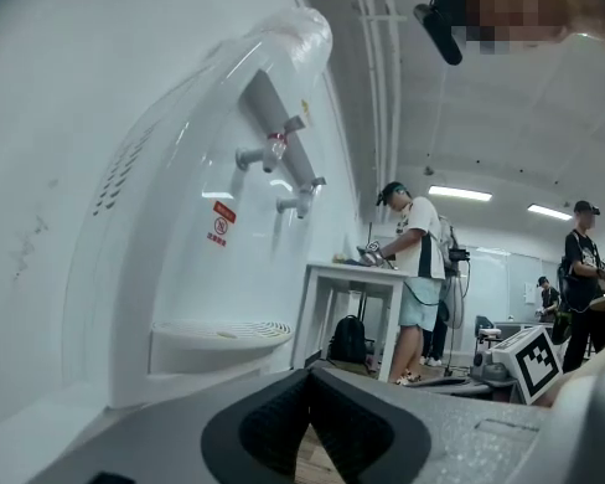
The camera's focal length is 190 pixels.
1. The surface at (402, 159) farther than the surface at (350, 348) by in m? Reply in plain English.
The gap is 2.04 metres.
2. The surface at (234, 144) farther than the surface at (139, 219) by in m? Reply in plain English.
The gap is 0.12 metres.
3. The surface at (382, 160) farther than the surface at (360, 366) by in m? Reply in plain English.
The gap is 1.23 metres.
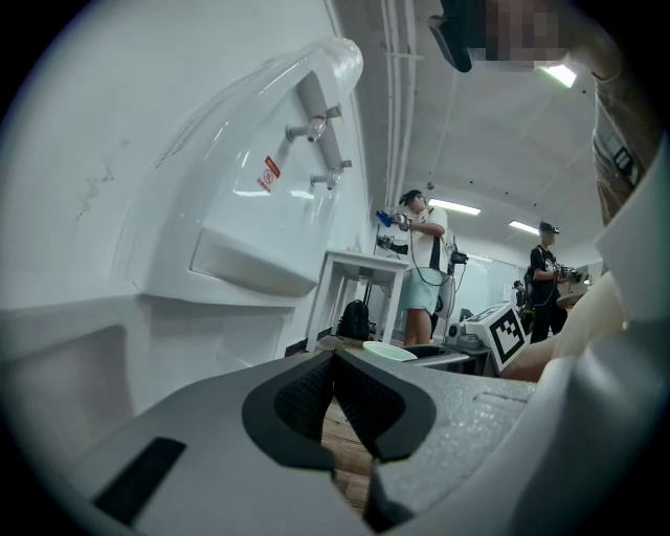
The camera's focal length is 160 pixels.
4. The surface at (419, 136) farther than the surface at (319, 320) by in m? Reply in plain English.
The gap is 1.33 metres.
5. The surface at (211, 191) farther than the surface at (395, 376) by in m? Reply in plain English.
The gap is 0.03 metres.
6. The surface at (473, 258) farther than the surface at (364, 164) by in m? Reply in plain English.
The gap is 1.76 metres.
